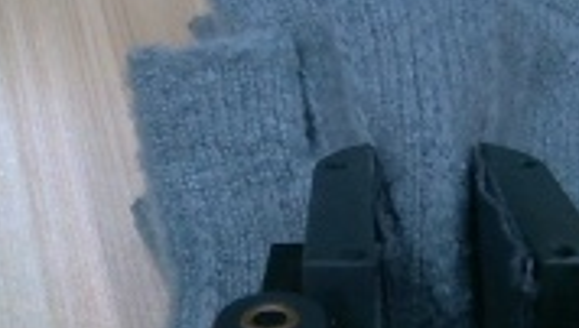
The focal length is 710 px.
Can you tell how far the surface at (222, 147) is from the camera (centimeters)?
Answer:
Roughly 11.3 cm from the viewpoint.
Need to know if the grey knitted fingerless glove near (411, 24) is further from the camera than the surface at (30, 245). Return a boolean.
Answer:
False
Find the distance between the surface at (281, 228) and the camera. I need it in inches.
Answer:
Depth: 4.4 in.
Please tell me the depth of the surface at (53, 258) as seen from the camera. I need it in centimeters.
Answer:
15.9 cm, roughly.
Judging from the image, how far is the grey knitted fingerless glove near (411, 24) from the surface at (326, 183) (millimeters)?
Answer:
About 28 mm.
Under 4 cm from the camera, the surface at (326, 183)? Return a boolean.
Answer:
False
